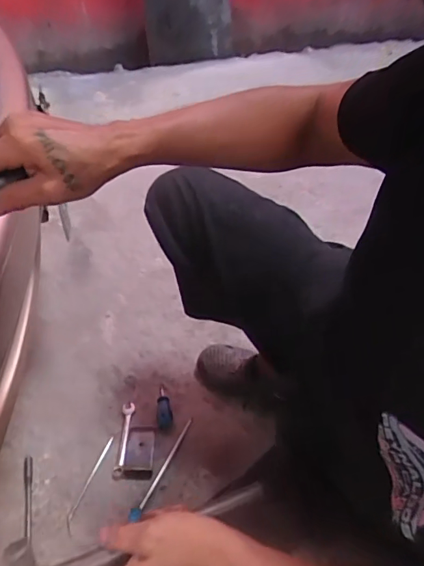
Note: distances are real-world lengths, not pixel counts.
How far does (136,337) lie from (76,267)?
0.29 meters

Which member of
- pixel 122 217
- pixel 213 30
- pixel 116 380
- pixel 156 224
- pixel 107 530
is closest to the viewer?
pixel 107 530

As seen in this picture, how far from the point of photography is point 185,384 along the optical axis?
0.94 metres

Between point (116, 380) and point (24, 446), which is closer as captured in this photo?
point (24, 446)

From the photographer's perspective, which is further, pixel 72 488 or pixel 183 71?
pixel 183 71

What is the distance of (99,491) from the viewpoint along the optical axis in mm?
793

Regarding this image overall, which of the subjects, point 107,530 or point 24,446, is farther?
point 24,446

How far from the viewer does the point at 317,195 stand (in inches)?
51.84

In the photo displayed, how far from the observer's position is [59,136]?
39.0 centimetres

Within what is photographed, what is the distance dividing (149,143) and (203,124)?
6.2 centimetres

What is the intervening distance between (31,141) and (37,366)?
2.251 ft

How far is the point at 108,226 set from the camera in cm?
125.3

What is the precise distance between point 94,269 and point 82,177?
79.8 centimetres

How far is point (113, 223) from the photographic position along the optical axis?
125.7 cm

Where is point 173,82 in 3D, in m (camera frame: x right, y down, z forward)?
(-0.156, -0.825, 1.868)

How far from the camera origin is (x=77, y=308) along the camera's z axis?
1.07m

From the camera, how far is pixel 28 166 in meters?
0.38

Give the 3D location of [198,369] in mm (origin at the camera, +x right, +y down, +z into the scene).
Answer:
(-27, 175, 920)

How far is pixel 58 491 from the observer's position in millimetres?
782

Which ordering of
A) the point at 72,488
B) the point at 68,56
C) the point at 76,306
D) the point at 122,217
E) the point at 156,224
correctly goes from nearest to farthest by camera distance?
1. the point at 156,224
2. the point at 72,488
3. the point at 76,306
4. the point at 122,217
5. the point at 68,56

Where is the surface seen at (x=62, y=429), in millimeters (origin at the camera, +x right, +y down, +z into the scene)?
(-284, 277, 861)

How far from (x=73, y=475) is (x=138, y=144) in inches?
24.85

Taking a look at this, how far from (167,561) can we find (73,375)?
61.2 cm
